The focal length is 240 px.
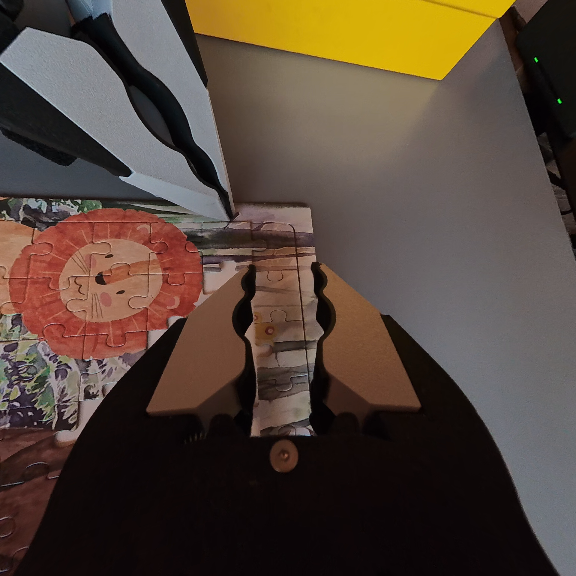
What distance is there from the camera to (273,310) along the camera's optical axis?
6.15 inches

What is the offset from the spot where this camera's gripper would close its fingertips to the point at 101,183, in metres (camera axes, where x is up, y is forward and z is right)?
(0.054, 0.001, -0.117)

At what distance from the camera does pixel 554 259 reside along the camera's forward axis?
0.681 ft

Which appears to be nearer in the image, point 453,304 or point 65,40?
point 65,40

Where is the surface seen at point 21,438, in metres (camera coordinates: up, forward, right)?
(-0.075, 0.120, -0.132)

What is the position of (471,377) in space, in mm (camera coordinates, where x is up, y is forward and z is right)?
(-63, 171, 130)

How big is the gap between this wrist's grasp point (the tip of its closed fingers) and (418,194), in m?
0.132

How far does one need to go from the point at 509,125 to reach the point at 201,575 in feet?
1.189

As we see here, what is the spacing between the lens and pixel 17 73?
7.1cm

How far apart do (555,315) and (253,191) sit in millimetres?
258

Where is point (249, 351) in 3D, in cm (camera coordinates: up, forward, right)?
(-2.1, 8.0, -1.3)

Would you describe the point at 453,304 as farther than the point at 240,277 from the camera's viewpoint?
Yes

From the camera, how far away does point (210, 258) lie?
0.156 metres

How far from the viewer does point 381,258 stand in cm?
17.9

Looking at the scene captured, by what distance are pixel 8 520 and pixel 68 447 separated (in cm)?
3.5

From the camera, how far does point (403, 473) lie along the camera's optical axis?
4.8cm

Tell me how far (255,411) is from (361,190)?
173mm

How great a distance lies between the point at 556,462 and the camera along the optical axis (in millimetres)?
168

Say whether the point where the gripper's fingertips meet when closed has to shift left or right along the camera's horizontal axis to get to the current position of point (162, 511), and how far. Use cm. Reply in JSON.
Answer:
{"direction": "left", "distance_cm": 2.1}

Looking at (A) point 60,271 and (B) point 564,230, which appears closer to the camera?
(A) point 60,271

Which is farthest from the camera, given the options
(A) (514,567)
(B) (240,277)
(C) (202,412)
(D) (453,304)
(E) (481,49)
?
(E) (481,49)

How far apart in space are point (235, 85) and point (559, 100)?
0.316 m

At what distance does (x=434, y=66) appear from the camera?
0.705ft

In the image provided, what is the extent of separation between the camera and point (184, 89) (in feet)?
0.354

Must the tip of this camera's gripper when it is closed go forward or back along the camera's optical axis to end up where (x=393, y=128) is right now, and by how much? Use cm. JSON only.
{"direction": "forward", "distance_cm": 5.5}

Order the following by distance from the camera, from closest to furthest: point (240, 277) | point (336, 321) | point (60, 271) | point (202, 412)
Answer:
point (202, 412) → point (336, 321) → point (240, 277) → point (60, 271)

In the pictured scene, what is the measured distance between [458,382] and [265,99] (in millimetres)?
255
